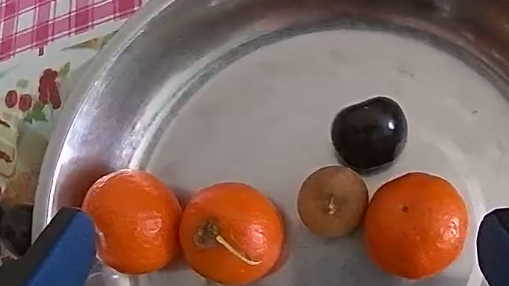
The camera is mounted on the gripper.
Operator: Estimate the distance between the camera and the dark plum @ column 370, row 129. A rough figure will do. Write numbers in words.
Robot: Sixteen centimetres.
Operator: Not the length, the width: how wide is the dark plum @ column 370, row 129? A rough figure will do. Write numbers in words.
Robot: Three centimetres.
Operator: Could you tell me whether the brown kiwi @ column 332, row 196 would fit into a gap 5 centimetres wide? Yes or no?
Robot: Yes.
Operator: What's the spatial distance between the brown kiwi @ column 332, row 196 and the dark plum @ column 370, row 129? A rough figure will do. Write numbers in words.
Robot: Three centimetres.
